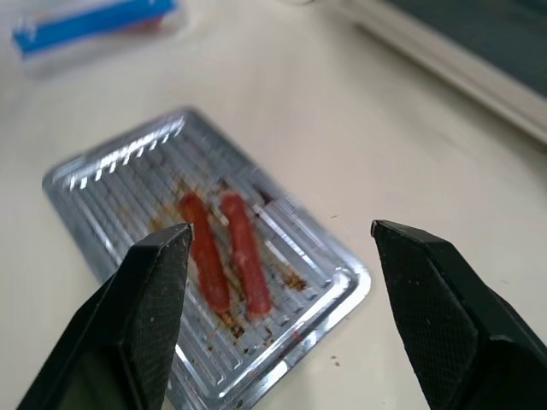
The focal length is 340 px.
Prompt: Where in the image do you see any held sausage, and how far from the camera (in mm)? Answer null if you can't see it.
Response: null

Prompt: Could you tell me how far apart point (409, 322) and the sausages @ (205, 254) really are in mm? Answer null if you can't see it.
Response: 156 mm

